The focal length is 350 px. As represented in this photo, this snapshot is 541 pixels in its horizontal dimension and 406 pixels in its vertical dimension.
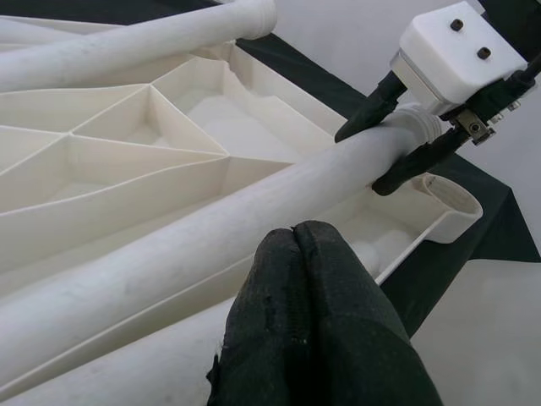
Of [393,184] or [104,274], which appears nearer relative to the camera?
[104,274]

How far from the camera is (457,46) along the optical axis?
165mm

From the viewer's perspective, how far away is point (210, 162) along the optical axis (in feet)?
0.737

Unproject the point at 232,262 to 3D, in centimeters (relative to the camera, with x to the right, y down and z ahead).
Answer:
(-2.1, 3.1, 17.9)

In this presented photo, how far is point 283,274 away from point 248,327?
0.041 ft

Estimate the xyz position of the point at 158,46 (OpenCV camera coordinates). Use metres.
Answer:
(-0.096, -0.132, 0.287)

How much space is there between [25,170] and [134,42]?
0.467 ft

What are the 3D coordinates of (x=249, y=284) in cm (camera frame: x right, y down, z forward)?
(-0.5, 1.8, 7.4)

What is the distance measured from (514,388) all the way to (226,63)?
627 millimetres

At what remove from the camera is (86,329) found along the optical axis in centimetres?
12.9

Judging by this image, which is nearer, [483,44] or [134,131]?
[483,44]

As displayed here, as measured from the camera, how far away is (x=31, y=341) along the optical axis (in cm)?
12.1

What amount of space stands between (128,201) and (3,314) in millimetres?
84

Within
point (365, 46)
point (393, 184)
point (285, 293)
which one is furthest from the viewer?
point (365, 46)

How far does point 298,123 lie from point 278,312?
27.9 centimetres

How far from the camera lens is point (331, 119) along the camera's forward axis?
338 millimetres

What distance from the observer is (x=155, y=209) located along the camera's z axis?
0.215 m

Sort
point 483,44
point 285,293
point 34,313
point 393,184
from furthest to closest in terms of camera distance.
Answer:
1. point 393,184
2. point 483,44
3. point 34,313
4. point 285,293

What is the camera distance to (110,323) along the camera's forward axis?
134 mm

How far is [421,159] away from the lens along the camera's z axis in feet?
0.783

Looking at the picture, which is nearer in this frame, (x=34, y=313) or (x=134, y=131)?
(x=34, y=313)

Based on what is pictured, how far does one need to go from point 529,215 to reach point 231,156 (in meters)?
0.426

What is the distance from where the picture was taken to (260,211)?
0.185 metres
